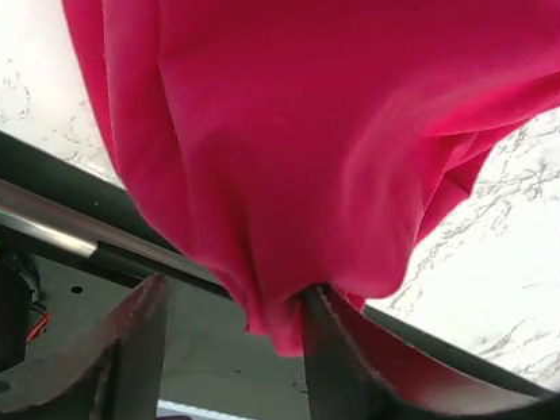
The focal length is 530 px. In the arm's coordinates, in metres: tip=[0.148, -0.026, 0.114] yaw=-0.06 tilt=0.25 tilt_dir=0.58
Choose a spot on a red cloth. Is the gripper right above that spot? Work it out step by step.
Red cloth: pixel (309, 64)
Where the gripper would land: (231, 283)
Gap right in the image ≈ 0.029 m
Gap up in the image ≈ 0.048 m
Image right, in the arm's axes = (cos(yaw), sin(yaw)) = (cos(-0.06), sin(-0.06)) = (0.998, -0.060)
Image up, in the arm's axes = (-sin(yaw), cos(yaw)) = (0.060, 0.998)
Move = gap right * image right + gap up * image up = 0.029 * (0.998, -0.060) + 0.048 * (0.060, 0.998) = (0.032, 0.046) m
Target = tip + move = (0.148, -0.026) + (0.032, 0.046) = (0.180, 0.020) m
Distance to move = sqrt(0.032^2 + 0.046^2) = 0.056 m
Lined up (within 0.02 m)? 0.056 >= 0.02, so no
